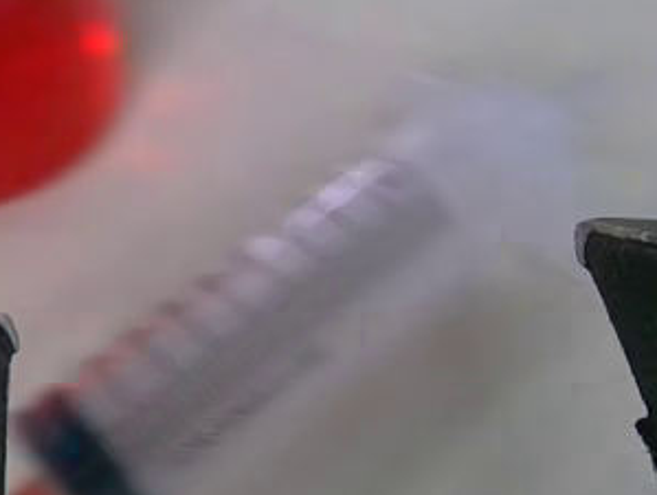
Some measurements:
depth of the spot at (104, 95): 8 inches
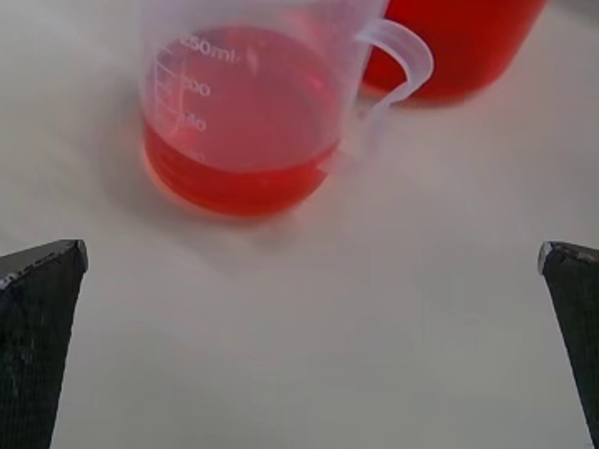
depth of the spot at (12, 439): 3 inches
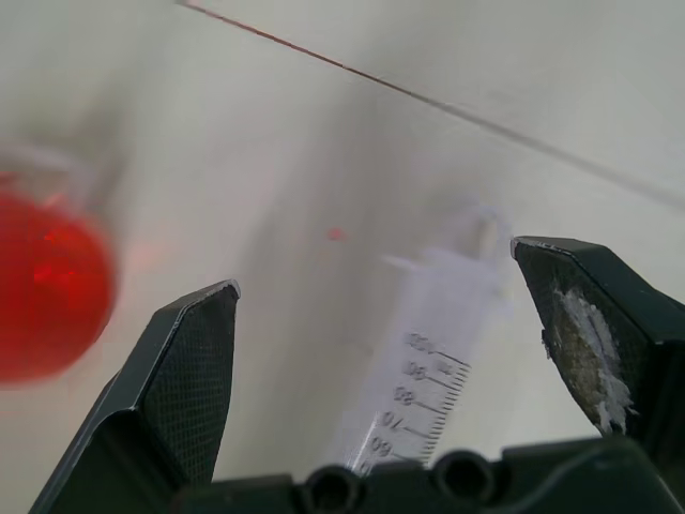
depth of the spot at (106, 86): 8 inches
